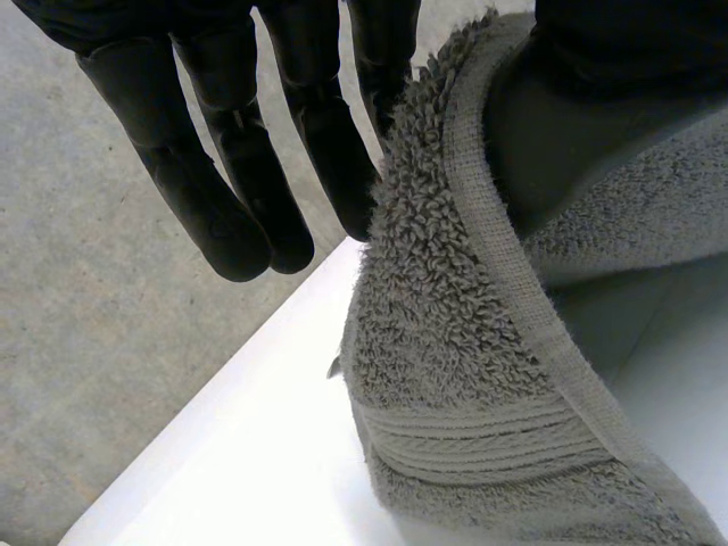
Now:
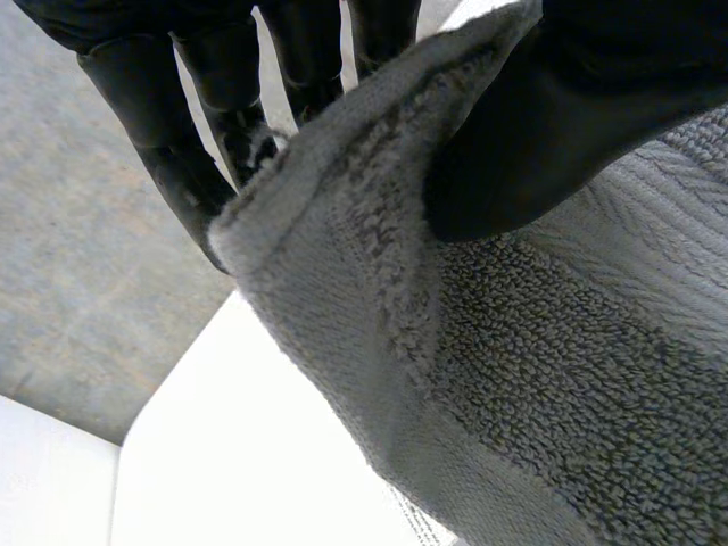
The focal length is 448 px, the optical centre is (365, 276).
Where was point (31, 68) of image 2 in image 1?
[34, 192]
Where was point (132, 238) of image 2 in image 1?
[98, 345]
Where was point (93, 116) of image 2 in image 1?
[82, 234]
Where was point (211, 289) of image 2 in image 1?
[168, 398]
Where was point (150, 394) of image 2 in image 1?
[89, 504]
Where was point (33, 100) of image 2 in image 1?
[29, 218]
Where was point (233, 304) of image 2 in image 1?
[187, 416]
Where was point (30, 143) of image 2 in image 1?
[17, 255]
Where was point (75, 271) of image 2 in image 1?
[36, 374]
